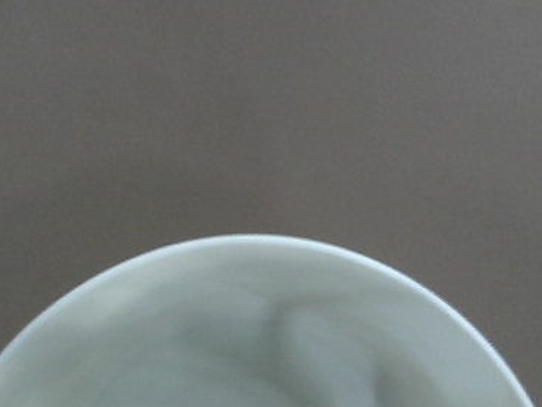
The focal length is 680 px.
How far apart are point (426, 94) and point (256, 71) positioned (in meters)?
0.047

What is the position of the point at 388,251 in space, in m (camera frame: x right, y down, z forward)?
(0.031, 0.013, 0.182)

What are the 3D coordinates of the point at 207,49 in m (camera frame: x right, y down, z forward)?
(-0.017, -0.042, 0.186)

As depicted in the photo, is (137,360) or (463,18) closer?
(137,360)

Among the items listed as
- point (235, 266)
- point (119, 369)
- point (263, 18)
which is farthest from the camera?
point (263, 18)

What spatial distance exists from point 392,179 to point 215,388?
72mm

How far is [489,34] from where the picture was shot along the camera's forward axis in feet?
0.635

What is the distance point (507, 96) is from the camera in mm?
191

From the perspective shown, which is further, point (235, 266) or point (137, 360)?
point (137, 360)

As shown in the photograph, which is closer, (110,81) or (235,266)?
(235,266)

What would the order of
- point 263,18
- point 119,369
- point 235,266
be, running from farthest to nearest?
point 263,18
point 119,369
point 235,266

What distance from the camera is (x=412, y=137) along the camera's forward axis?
187 mm

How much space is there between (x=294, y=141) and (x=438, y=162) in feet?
0.129

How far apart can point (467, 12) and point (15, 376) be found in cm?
15.0

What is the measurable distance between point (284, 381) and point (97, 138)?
0.079 meters

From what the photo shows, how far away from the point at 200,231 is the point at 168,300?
0.097ft

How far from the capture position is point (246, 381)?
0.171 m

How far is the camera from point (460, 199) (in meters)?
0.186

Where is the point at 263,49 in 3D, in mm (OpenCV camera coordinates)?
(-2, -42, 187)

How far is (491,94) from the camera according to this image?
7.52 inches

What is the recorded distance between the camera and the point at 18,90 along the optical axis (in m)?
0.180

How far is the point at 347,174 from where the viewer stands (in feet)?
0.604

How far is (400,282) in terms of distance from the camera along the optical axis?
0.133 meters
